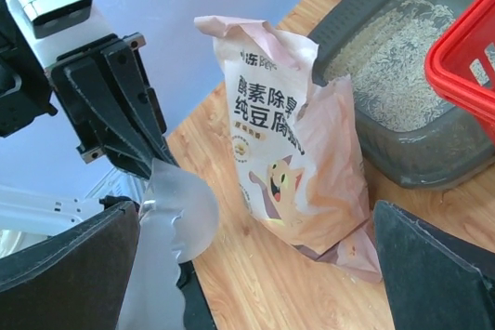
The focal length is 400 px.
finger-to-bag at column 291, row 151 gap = 12.6 inches
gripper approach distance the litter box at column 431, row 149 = 7.4 inches
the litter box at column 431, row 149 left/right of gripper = Right
